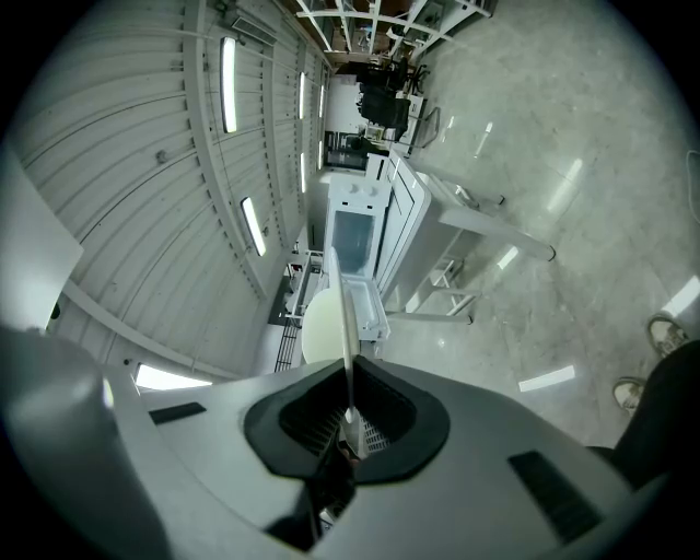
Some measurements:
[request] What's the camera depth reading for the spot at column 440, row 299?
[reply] About 1.38 m
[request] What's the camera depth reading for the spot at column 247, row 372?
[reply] About 3.15 m
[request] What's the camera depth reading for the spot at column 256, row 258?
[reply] About 3.29 m
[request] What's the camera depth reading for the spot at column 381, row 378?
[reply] About 0.08 m
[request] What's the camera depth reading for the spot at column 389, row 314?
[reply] About 0.97 m
